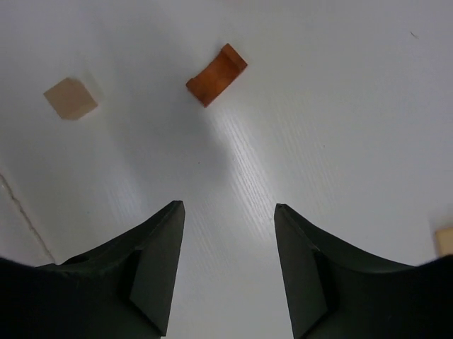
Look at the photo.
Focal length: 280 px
Relative to the end effector, the small tan cube at pixel <68, 97> falls on the left.
In this image, the depth of the small tan cube at pixel <68, 97> is roughly 26.7 cm.
